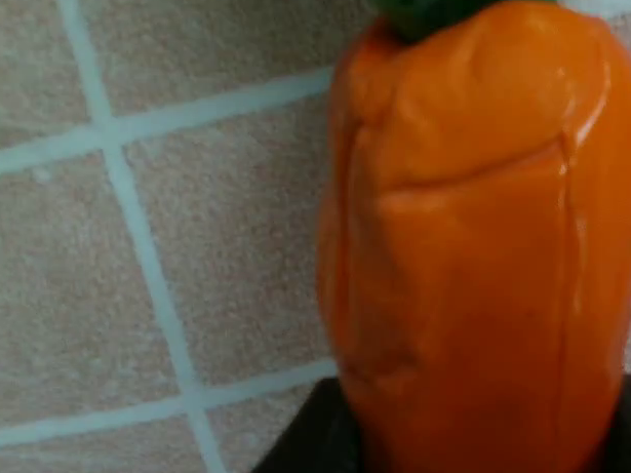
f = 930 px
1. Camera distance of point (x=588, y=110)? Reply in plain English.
By my estimate, point (x=588, y=110) is 8.5 centimetres from the camera.
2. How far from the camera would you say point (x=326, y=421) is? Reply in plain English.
The camera sees point (x=326, y=421) at a depth of 10.3 centimetres.
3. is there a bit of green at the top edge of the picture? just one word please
yes
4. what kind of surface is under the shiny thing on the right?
the shiny orange thing is over a brownish tiled surface with pale grout lines.
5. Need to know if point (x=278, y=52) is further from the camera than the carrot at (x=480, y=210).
Yes
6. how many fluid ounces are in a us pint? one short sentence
there are 16 us fluid ounces in a us pint.
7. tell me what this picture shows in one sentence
a close-up of a glossy orange object with a green top, seen over brownish tiles with pale lines, with dark gripper parts at the bottom edge.
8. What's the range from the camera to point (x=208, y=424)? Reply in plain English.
From the viewpoint of this photo, point (x=208, y=424) is 14.4 centimetres away.
